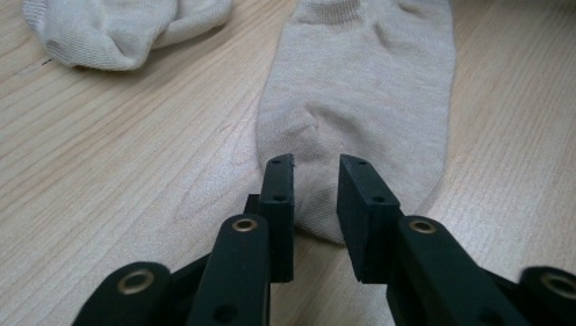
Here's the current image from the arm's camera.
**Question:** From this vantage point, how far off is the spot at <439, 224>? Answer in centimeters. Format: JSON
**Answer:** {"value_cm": 6.8}

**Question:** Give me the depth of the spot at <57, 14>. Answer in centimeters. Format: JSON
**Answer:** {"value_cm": 13.0}

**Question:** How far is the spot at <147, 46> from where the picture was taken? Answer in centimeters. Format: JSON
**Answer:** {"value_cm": 12.7}

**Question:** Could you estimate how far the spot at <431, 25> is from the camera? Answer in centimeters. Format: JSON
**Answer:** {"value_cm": 15.7}

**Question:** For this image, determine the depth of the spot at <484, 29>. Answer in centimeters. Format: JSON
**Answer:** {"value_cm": 16.3}

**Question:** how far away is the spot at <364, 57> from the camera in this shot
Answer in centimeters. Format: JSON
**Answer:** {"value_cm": 14.2}

